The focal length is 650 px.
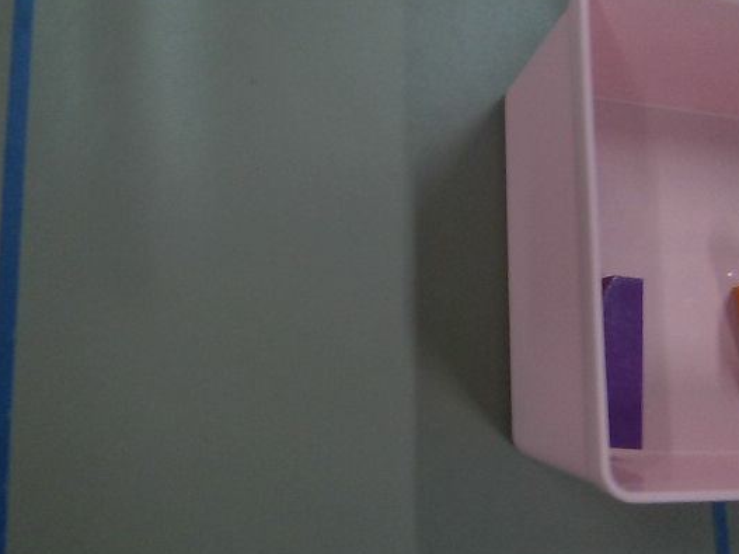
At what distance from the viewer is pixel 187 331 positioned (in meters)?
0.338

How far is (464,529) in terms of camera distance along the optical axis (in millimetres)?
354

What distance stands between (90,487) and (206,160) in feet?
0.586

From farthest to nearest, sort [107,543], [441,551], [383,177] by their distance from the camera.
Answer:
[383,177] → [441,551] → [107,543]

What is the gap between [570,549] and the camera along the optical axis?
366 mm

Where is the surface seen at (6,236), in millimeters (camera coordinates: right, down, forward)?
(-182, -20, 325)

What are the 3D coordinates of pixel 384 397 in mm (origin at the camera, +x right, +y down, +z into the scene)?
(8, 66, 356)

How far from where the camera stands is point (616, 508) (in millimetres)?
376

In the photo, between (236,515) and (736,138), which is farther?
(736,138)

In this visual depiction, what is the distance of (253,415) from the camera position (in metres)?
0.338

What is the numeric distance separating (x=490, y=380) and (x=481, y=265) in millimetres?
67

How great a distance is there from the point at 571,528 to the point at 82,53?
375 mm

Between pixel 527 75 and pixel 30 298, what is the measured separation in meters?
0.290

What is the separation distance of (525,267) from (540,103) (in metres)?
0.087

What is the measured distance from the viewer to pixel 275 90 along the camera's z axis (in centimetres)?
37.1

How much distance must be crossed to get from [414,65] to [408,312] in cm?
14.8

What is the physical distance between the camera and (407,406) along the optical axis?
0.358 metres

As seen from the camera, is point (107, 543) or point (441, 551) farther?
point (441, 551)

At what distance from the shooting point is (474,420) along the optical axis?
1.199 ft

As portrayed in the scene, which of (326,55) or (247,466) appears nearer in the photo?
(247,466)

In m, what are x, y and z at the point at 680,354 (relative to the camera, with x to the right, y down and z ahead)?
(0.191, 0.047, 0.402)

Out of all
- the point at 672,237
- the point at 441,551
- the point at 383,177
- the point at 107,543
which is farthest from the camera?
the point at 672,237

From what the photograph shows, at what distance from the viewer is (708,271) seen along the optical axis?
1.367 feet
